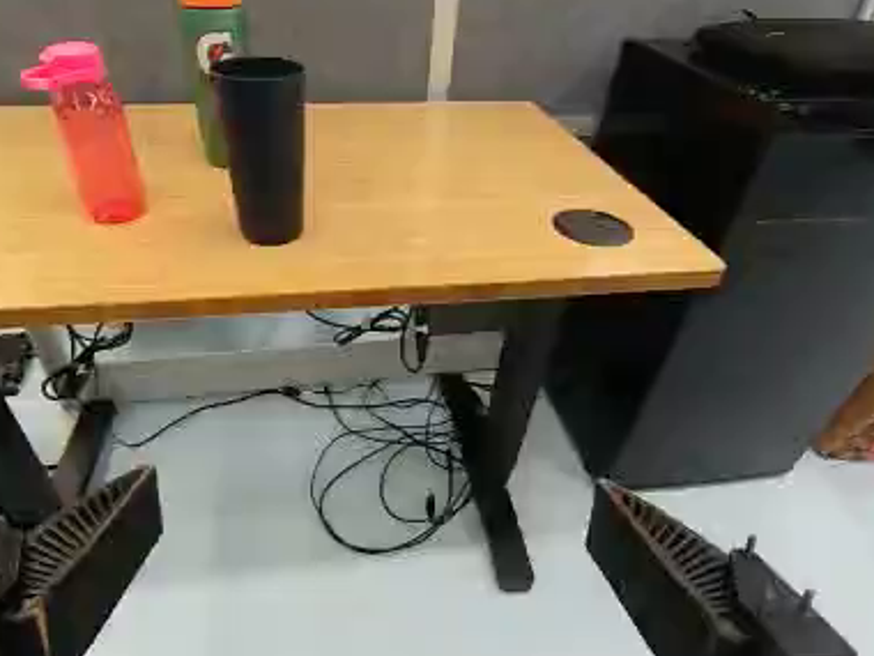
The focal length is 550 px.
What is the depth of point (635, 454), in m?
1.08
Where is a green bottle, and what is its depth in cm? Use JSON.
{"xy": [210, 5], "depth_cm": 63.1}
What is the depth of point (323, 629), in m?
0.96
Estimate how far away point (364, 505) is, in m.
1.15
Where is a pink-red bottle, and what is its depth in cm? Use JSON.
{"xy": [72, 70], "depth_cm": 52.5}
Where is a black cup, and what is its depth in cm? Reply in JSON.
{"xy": [256, 88], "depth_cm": 48.8}
